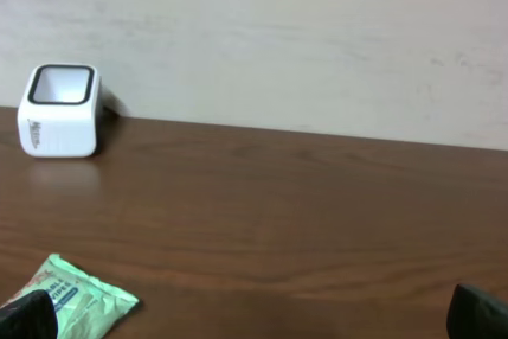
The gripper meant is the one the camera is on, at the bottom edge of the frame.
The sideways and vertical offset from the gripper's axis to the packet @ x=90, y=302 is 10.8 centimeters left and 11.0 centimeters down.
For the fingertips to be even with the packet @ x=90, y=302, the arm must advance 12.9 centimeters.
